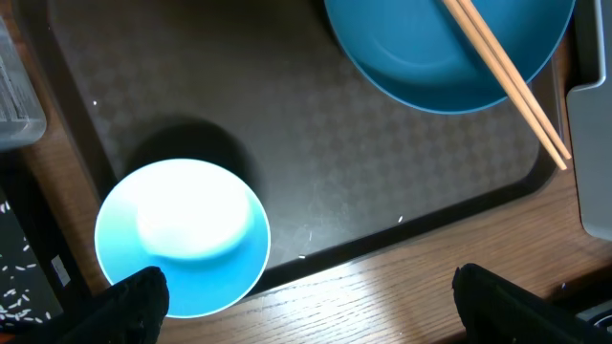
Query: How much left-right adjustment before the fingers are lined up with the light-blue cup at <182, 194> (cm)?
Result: 10.3 centimetres to the left.
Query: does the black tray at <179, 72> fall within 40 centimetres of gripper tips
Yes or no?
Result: Yes.
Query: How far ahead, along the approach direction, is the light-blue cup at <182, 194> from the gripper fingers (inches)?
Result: Roughly 5.9 inches.
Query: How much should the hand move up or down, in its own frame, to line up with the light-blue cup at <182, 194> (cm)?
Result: 5.6 centimetres down.
